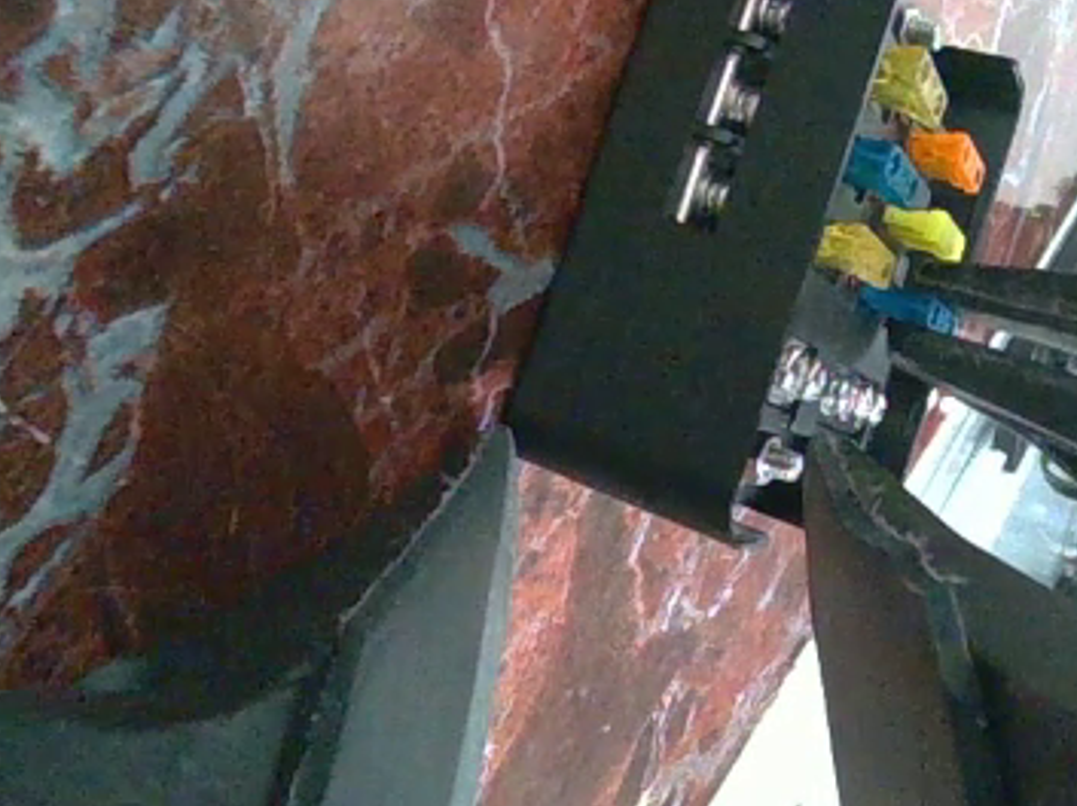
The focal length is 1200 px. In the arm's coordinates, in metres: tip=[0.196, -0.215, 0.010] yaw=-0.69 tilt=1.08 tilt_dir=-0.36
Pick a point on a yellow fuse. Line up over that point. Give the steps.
Yellow fuse: pixel (852, 251)
Going straight down, the gripper lands at: (612, 446)
Gap right in the image ≈ 0.033 m
Gap up in the image ≈ 0.017 m
Image right, in the arm's axes = (cos(yaw), sin(yaw)) = (cos(-0.69), sin(-0.69)) = (0.771, -0.637)
Image up, in the arm's axes = (-sin(yaw), cos(yaw)) = (0.637, 0.771)
Move = gap right * image right + gap up * image up = 0.033 * (0.771, -0.637) + 0.017 * (0.637, 0.771) = (0.036, -0.008) m
Goal = tip + move = (0.196, -0.215) + (0.036, -0.008) = (0.232, -0.223) m
Length of the move = sqrt(0.036^2 + (-0.008)^2) = 0.037 m
Already lined up (within 0.02 m)? 0.037 >= 0.02, so no
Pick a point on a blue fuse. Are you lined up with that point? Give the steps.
Blue fuse: pixel (880, 169)
Going straight down, the gripper lands at: (612, 446)
Gap right in the image ≈ 0.040 m
Gap up in the image ≈ 0.025 m
Image right, in the arm's axes = (cos(yaw), sin(yaw)) = (cos(-0.69), sin(-0.69)) = (0.771, -0.637)
Image up, in the arm's axes = (-sin(yaw), cos(yaw)) = (0.637, 0.771)
Move = gap right * image right + gap up * image up = 0.040 * (0.771, -0.637) + 0.025 * (0.637, 0.771) = (0.047, -0.006) m
Goal = tip + move = (0.196, -0.215) + (0.047, -0.006) = (0.243, -0.221) m
Length of the move = sqrt(0.047^2 + (-0.006)^2) = 0.047 m
Lined up (within 0.02 m)? 0.047 >= 0.02, so no
